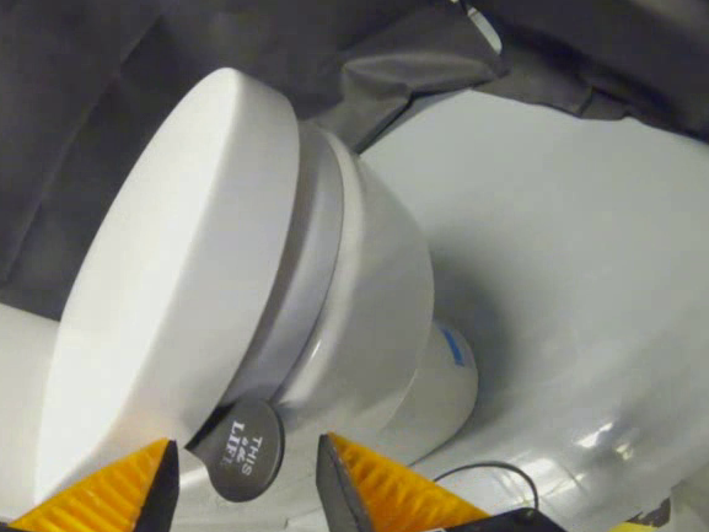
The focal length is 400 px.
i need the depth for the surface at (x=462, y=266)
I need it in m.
0.626 meters.
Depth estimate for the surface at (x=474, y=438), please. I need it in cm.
46.2 centimeters.
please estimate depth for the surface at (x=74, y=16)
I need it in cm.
50.7 centimeters.
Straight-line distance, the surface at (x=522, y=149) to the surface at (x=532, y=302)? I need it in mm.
327 millimeters.
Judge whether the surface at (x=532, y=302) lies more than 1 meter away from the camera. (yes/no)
No.
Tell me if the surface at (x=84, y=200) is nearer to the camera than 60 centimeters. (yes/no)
No.
